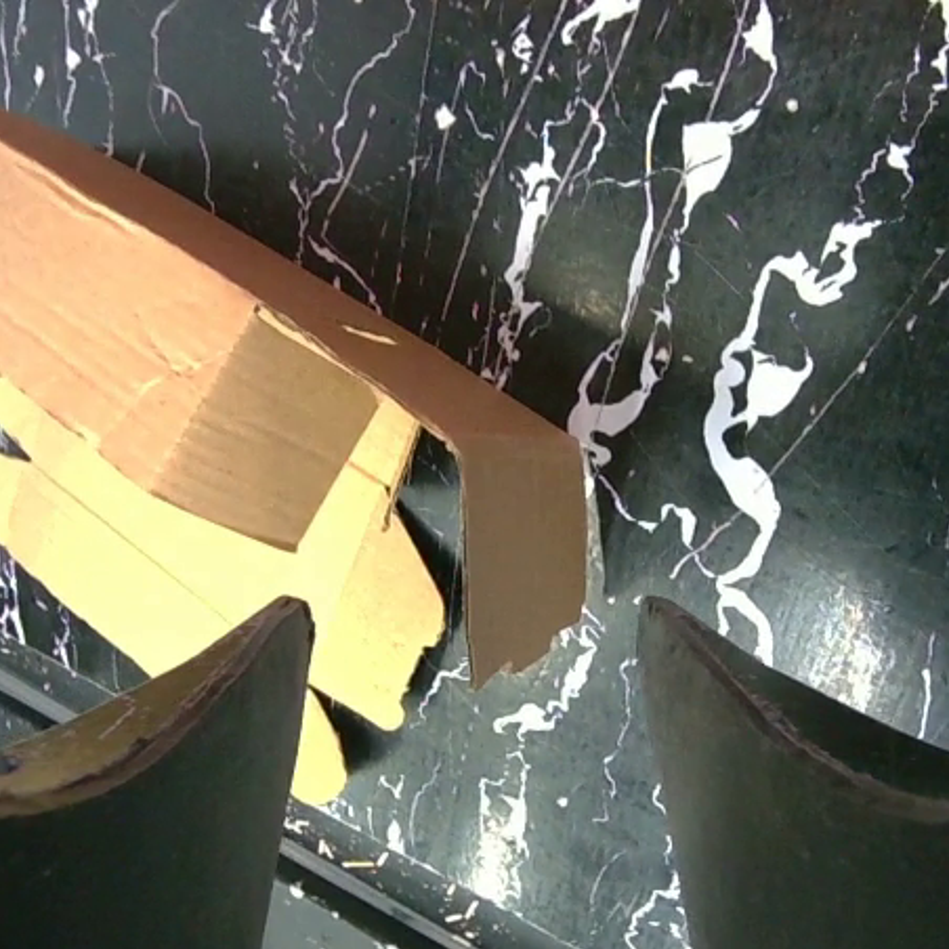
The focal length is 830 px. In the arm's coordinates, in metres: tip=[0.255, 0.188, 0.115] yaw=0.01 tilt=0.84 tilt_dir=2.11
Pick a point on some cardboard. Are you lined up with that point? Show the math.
Cardboard: pixel (219, 372)
Spot straight below the gripper: (658, 526)
Error right in the image ~ -0.067 m
Error up in the image ~ 0.044 m
Image right, in the arm's axes = (cos(yaw), sin(yaw)) = (cos(0.01), sin(0.01)) = (1.000, 0.010)
Image up, in the arm's axes = (-sin(yaw), cos(yaw)) = (-0.010, 1.000)
Move = error right * image right + error up * image up = -0.067 * (1.000, 0.010) + 0.044 * (-0.010, 1.000) = (-0.067, 0.043) m
New position = tip + move = (0.255, 0.188) + (-0.067, 0.043) = (0.188, 0.231) m
Length of the move = sqrt((-0.067)**2 + 0.043**2) = 0.080 m
Lined up (within 0.02 m)? 0.080 >= 0.02, so no
